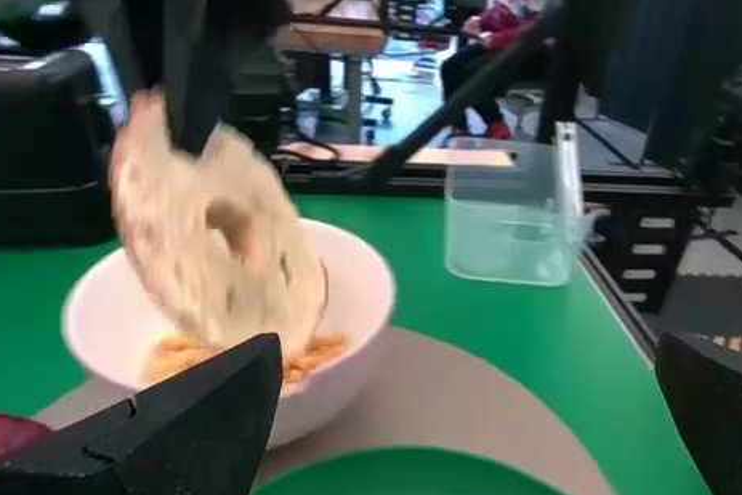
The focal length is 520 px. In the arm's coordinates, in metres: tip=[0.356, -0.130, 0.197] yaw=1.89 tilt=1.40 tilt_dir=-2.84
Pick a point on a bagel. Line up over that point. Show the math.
Bagel: at (223, 260)
Spot straight below the gripper: below the image
Error right in the image: about -0.077 m
Error up in the image: about 0.067 m
Image right, in the arm's axes = (cos(yaw), sin(yaw)) = (cos(1.89), sin(1.89)) = (-0.314, 0.949)
Image up, in the arm's axes = (-sin(yaw), cos(yaw)) = (-0.949, -0.314)
Move = error right * image right + error up * image up = -0.077 * (-0.314, 0.949) + 0.067 * (-0.949, -0.314) = (-0.039, -0.094) m
Goal = tip + move = (0.356, -0.130) + (-0.039, -0.094) = (0.317, -0.224) m
Length of the move = sqrt((-0.039)^2 + (-0.094)^2) = 0.102 m
Lined up before moving (within 0.02 m)? 0.102 >= 0.02, so no
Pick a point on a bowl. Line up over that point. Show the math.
Bowl: at (114, 322)
Spot straight below the gripper: below the image
Error right in the image: about -0.184 m
Error up in the image: about 0.166 m
Image right, in the arm's axes = (cos(yaw), sin(yaw)) = (cos(1.89), sin(1.89)) = (-0.314, 0.949)
Image up, in the arm's axes = (-sin(yaw), cos(yaw)) = (-0.949, -0.314)
Move = error right * image right + error up * image up = -0.184 * (-0.314, 0.949) + 0.166 * (-0.949, -0.314) = (-0.100, -0.227) m
Goal = tip + move = (0.356, -0.130) + (-0.100, -0.227) = (0.256, -0.357) m
Length of the move = sqrt((-0.100)^2 + (-0.227)^2) = 0.248 m
Lined up before moving (within 0.02 m)? 0.248 >= 0.02, so no
